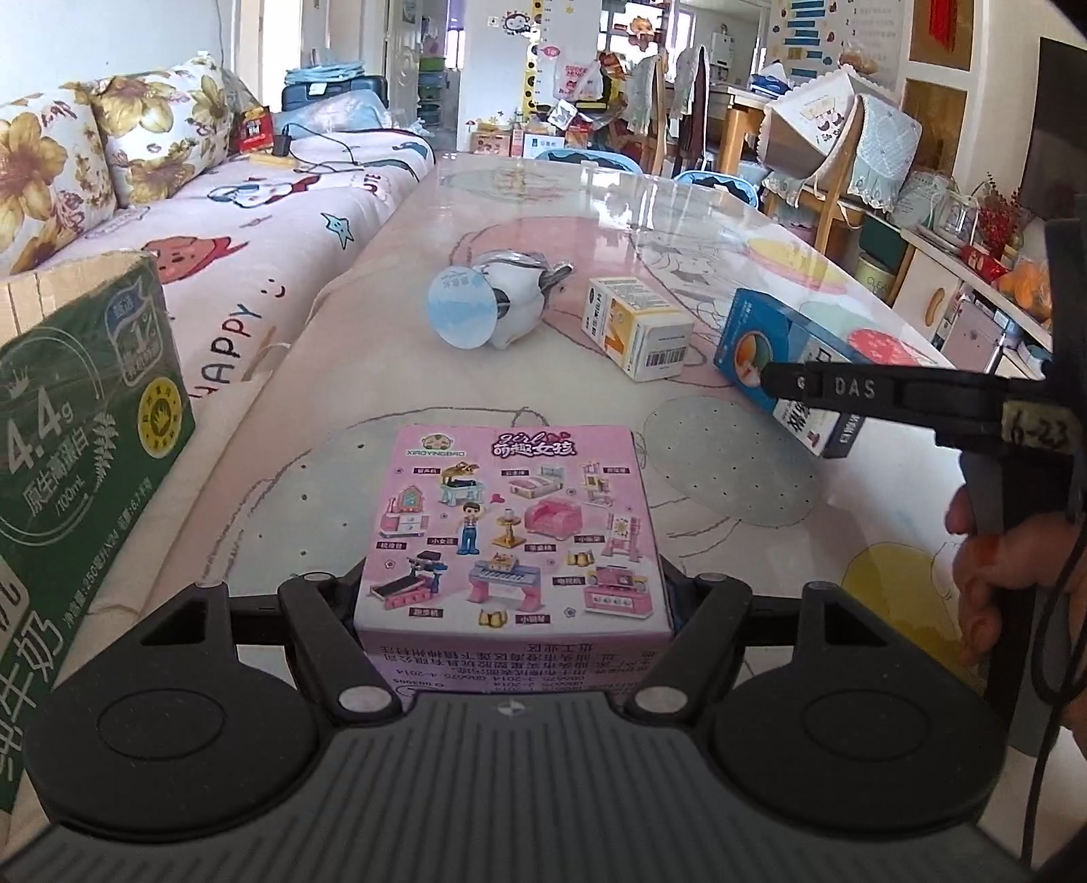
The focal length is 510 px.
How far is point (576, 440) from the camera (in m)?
0.13
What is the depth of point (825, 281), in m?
0.48
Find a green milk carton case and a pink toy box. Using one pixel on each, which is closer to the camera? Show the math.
Green milk carton case: pixel (96, 415), depth: about 14.5 cm
Pink toy box: pixel (511, 571), depth: about 10.7 cm
Comparison: 10.7 < 14.5
Closer: pink toy box
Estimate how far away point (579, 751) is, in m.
0.05
